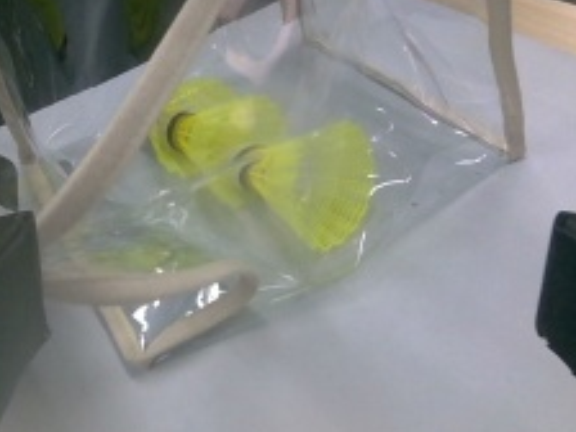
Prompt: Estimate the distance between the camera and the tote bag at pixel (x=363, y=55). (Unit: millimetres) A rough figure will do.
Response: The tote bag at pixel (x=363, y=55) sits about 417 millimetres away.

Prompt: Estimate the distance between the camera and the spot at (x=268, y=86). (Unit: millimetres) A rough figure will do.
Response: The spot at (x=268, y=86) sits about 417 millimetres away.

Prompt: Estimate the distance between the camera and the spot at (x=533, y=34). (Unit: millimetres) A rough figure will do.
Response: The spot at (x=533, y=34) sits about 459 millimetres away.

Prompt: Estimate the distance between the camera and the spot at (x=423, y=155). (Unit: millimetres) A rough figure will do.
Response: The spot at (x=423, y=155) sits about 342 millimetres away.

